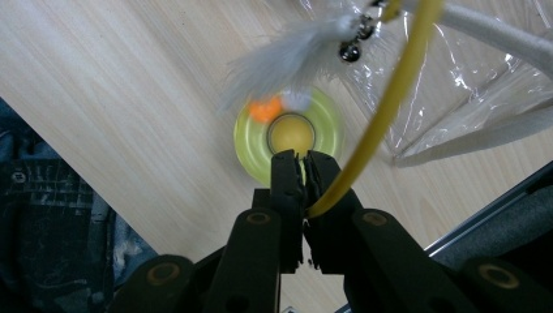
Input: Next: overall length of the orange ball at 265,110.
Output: Looks like 2.4 cm.
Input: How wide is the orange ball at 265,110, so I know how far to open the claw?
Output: My estimate is 1.5 cm.
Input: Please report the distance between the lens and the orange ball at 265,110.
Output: 20.9 cm.
